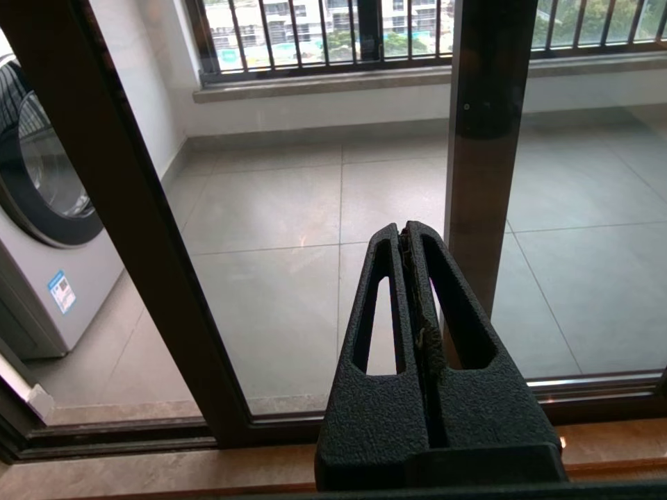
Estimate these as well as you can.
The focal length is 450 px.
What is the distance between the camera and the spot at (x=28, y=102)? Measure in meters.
I'd say 1.092m.
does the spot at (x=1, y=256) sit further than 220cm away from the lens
no
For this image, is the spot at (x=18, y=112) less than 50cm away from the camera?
no
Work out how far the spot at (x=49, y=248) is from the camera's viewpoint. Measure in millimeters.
Estimated at 1154mm.
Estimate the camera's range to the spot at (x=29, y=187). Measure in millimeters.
Estimated at 1082mm.
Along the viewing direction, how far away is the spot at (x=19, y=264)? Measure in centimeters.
It's about 106.3cm away.
